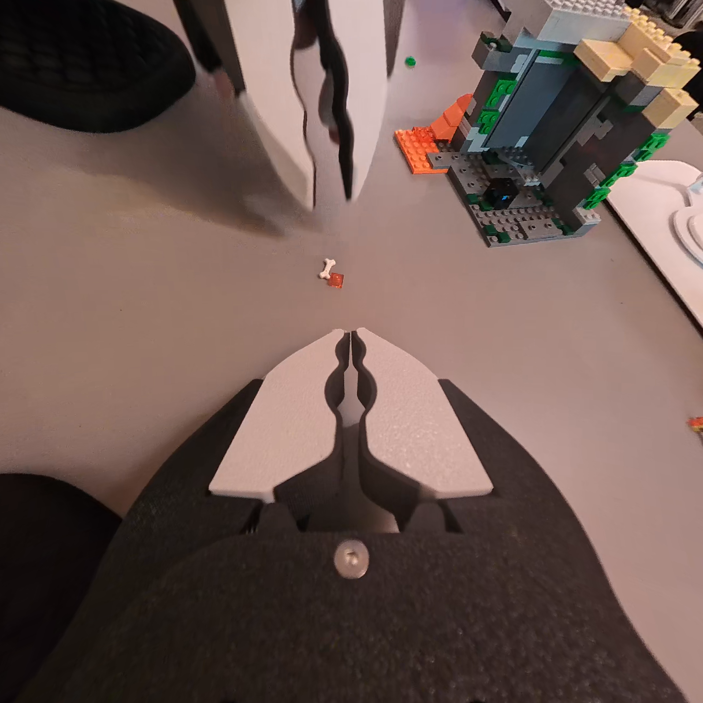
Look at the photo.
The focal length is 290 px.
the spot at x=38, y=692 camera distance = 40mm
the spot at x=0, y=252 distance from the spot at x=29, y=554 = 151mm
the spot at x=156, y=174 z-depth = 191mm
